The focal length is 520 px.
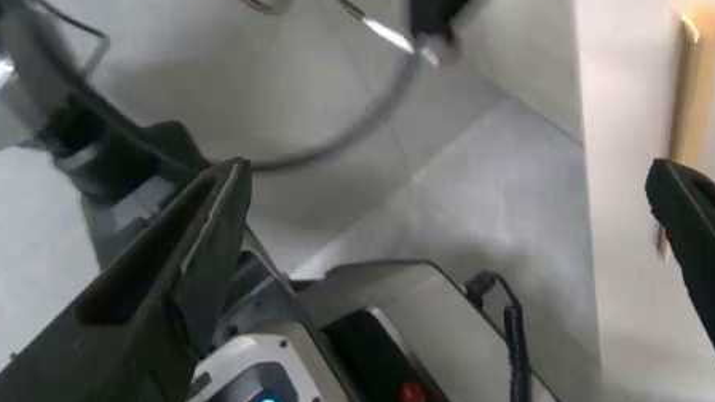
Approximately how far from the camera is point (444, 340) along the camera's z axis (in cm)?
63.9

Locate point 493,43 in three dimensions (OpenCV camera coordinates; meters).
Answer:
(0.214, -0.247, 0.791)

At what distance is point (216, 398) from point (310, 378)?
0.276 ft

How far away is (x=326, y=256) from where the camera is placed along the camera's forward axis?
44.04 inches

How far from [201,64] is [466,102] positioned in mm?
491

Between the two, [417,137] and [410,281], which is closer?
[410,281]

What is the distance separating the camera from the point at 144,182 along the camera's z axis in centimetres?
56.8

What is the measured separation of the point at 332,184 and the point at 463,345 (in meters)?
0.461

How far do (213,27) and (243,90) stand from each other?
0.107 metres

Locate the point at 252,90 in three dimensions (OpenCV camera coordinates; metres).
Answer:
(-0.155, -0.168, 0.801)

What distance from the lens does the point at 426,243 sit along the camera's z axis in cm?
99.3

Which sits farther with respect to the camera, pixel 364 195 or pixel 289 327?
pixel 364 195

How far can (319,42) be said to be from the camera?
793mm

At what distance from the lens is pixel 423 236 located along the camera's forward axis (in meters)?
1.002

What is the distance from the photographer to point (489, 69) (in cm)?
88.1

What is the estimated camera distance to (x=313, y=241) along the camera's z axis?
1.088 m

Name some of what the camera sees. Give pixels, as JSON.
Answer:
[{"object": "gold handle", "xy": [690, 74]}]
